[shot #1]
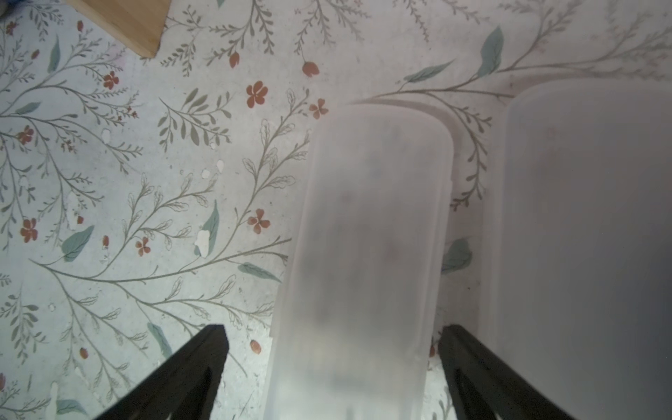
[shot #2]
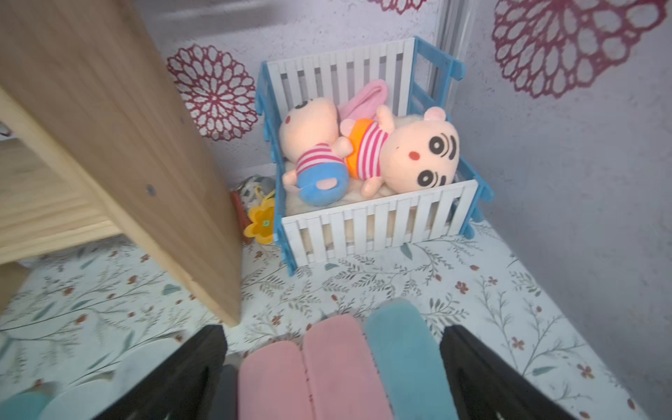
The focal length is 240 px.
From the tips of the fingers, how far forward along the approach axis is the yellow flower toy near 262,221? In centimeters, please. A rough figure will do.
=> 28 centimetres
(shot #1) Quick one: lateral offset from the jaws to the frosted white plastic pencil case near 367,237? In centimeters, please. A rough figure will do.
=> 2 centimetres right
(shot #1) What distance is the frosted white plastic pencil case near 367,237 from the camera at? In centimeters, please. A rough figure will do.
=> 13 centimetres
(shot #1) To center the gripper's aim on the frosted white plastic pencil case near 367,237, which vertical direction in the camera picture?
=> up
